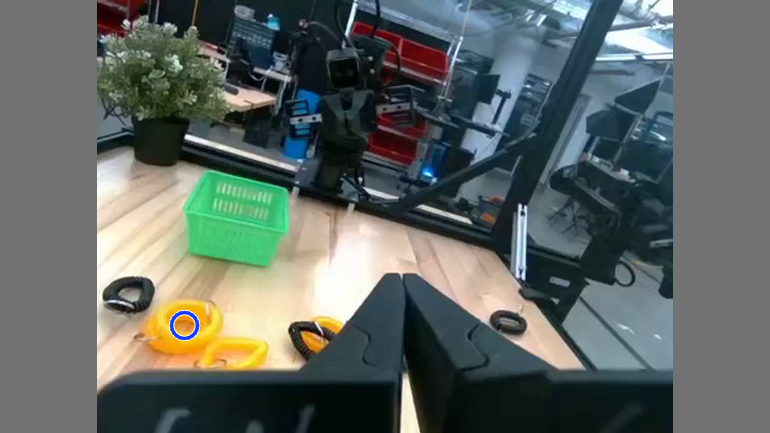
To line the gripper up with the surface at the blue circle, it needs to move 16.6 cm left.
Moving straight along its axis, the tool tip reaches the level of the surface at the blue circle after 19.0 cm.
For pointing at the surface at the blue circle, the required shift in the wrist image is down.
